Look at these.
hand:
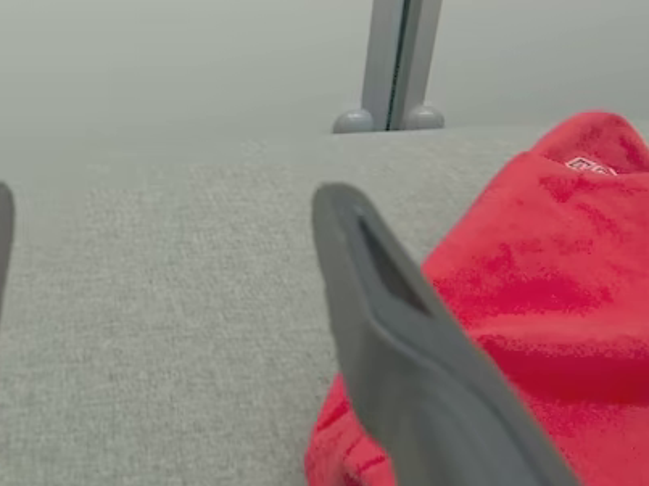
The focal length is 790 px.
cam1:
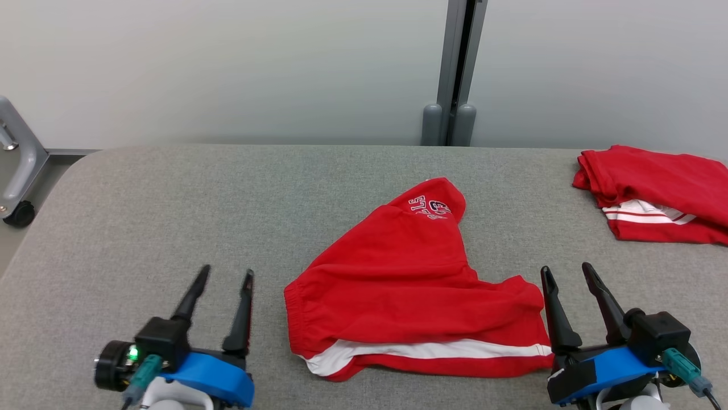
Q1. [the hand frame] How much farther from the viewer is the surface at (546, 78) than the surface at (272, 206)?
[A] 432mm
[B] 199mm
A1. [A]

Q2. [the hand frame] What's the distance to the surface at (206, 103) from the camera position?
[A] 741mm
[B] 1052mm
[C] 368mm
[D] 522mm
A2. [A]

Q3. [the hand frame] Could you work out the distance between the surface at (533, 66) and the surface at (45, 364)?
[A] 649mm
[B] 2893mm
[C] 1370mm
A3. [A]

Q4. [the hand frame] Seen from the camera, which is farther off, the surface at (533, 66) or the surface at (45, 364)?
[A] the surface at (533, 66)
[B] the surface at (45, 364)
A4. [A]

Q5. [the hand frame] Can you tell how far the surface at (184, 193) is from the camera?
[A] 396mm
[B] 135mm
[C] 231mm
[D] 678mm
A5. [A]

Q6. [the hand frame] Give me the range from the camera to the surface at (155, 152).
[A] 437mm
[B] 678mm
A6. [A]

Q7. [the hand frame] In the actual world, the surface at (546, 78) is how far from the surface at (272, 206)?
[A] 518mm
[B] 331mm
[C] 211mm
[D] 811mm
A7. [A]

